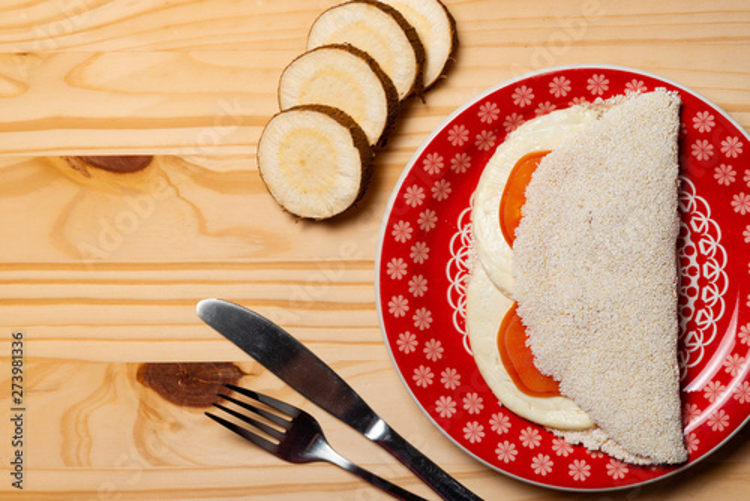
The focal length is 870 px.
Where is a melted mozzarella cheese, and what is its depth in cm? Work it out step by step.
Location: (498, 179)
Opposite edges: (480, 260), (552, 111)
Size in pixels = sqrt((552 - 480)^2 + (260 - 111)^2) = 165 px
True size ≈ 8.6 cm
Depth = focal length * true size / size in pixels = 870 * 8.6 / 165 = 45.3 cm
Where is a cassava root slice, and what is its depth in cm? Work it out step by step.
Location: (342, 87)
Opposite edges: (287, 66), (398, 110)
Size in pixels = sqrt((398 - 287)^2 + (110 - 66)^2) = 119 px
True size ≈ 6.3 cm
Depth = focal length * true size / size in pixels = 870 * 6.3 / 119 = 46.1 cm
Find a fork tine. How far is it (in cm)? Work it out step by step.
Location: (266, 401)
Opposite edges: (225, 384), (299, 414)
Size in pixels = sqrt((299 - 225)^2 + (414 - 384)^2) = 80 px
True size ≈ 4.3 cm
Depth = focal length * true size / size in pixels = 870 * 4.3 / 80 = 46.8 cm
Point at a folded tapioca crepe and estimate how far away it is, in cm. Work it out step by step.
Location: (609, 276)
Opposite edges: (603, 114), (615, 447)
Size in pixels = sqrt((615 - 603)^2 + (447 - 114)^2) = 333 px
True size ≈ 16.8 cm
Depth = focal length * true size / size in pixels = 870 * 16.8 / 333 = 43.9 cm
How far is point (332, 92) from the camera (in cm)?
46.3
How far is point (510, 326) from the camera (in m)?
0.452
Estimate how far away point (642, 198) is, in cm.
43.7
